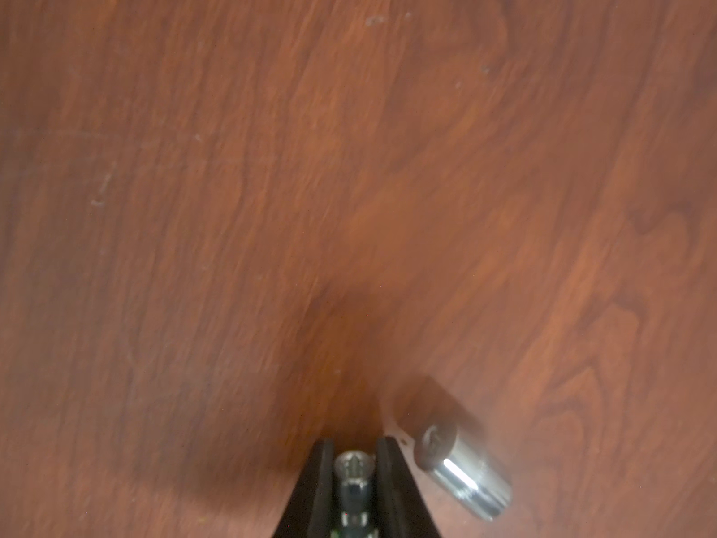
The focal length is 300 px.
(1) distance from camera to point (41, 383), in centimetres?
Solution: About 8.6 centimeters.
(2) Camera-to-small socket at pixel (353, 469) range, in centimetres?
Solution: About 7.9 centimeters.
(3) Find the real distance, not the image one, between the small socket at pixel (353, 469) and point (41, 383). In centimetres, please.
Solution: About 9.3 centimeters.
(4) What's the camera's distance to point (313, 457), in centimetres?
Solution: About 8.0 centimeters.
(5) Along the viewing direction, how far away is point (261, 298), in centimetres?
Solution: About 8.9 centimeters.
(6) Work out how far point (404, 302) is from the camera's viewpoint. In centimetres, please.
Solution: About 9.3 centimeters.
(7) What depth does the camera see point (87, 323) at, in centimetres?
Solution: About 8.5 centimeters.
